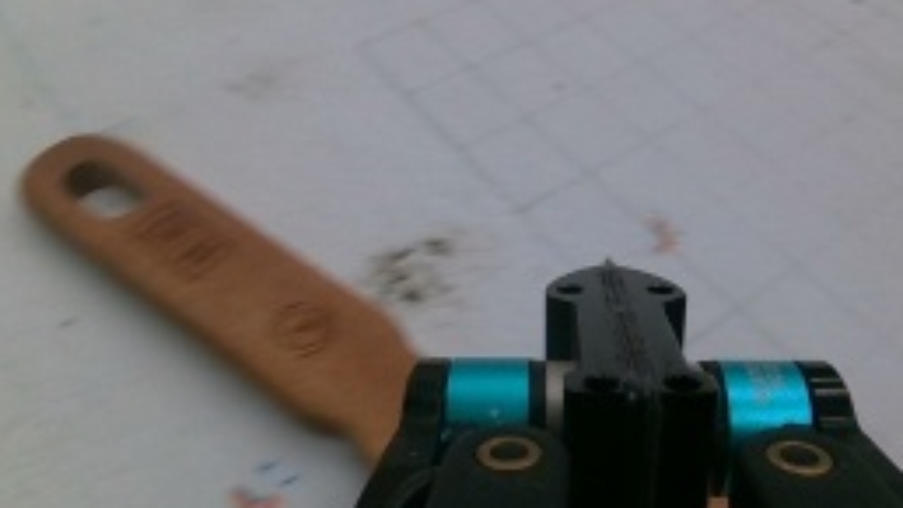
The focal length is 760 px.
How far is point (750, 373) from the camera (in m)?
0.079
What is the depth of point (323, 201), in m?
0.169
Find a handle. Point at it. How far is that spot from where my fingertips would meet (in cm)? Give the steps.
Where the fingertips would meet: pixel (600, 348), depth ≈ 11.4 cm
Handle: pixel (309, 341), depth ≈ 13.8 cm
Ahead = object depth − fingertip depth = 13.8 − 11.4 = 2.4 cm
Right of the fingertips ≈ -5.1 cm
Down from the fingertips ≈ 0.1 cm
Straight-line distance = √(ahead² + right² + down²) = √(2.4² + (-5.1)² + 0.1²) = 5.6 cm
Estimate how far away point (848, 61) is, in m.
0.212
